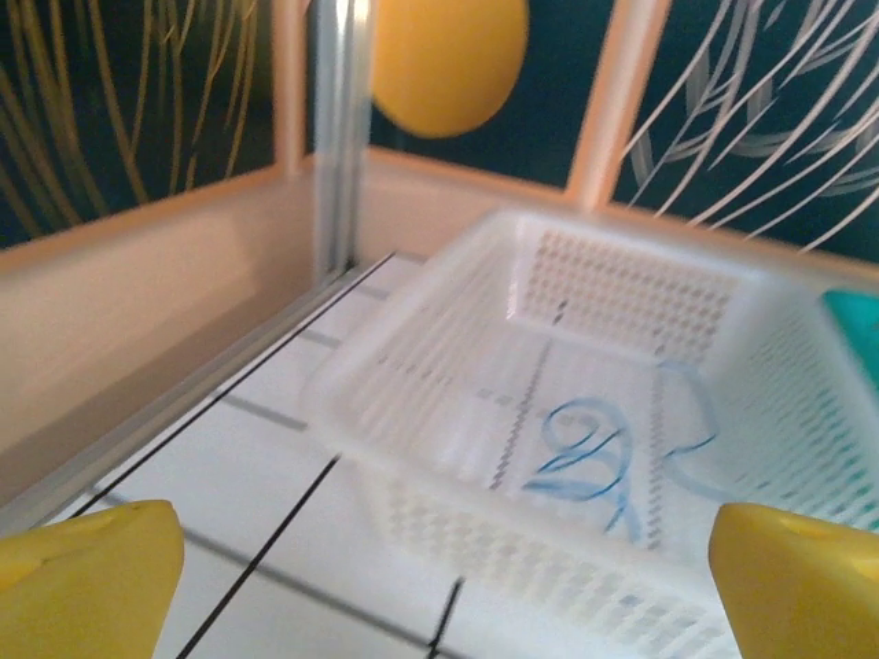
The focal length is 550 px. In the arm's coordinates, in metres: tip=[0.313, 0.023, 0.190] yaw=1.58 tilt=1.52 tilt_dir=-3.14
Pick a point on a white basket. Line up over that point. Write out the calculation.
White basket: pixel (412, 357)
Spot straight below the gripper: below the image
Error right in the image ≈ -0.003 m
Error up in the image ≈ 0.224 m
Image right, in the arm's axes = (cos(yaw), sin(yaw)) = (cos(1.58), sin(1.58)) = (-0.009, 1.000)
Image up, in the arm's axes = (-sin(yaw), cos(yaw)) = (-1.000, -0.009)
Move = error right * image right + error up * image up = -0.003 * (-0.009, 1.000) + 0.224 * (-1.000, -0.009) = (-0.224, -0.005) m
New position = tip + move = (0.313, 0.023) + (-0.224, -0.005) = (0.089, 0.018) m
Distance to move = sqrt((-0.224)^2 + (-0.005)^2) = 0.224 m
Lined up already (within 0.02 m)? 0.224 >= 0.02, so no
